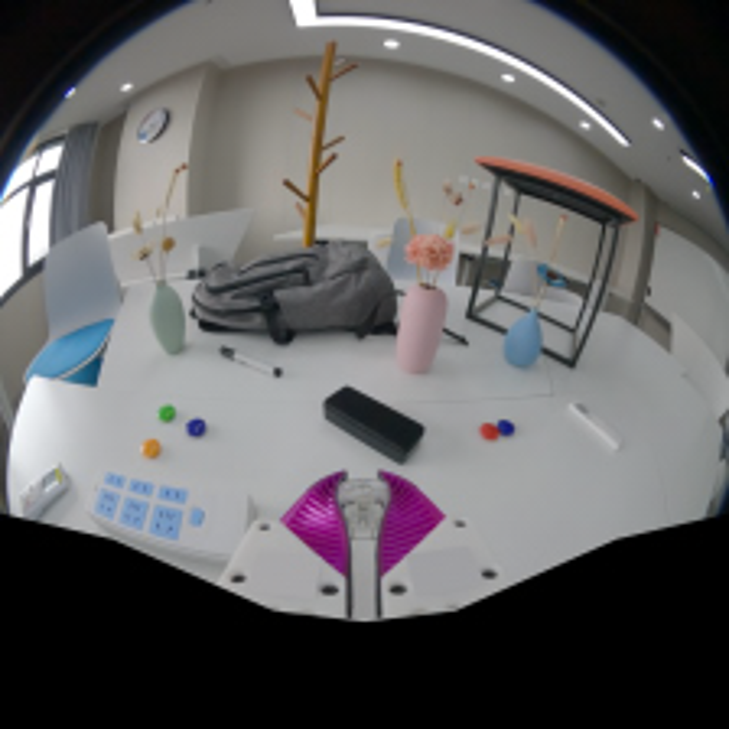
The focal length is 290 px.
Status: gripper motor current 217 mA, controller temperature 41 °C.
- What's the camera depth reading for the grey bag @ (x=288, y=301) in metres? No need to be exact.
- 0.52 m or so.
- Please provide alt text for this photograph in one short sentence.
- A robotic gripper faces a white table holding a backpack, vases and small colourful objects.
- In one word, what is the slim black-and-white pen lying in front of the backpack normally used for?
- Writing
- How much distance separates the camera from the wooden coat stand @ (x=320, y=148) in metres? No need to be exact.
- That's 0.84 m.
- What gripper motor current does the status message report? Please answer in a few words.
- 217 mA
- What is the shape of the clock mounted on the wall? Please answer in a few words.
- It is round.
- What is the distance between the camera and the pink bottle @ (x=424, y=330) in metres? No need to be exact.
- 0.46 m or so.
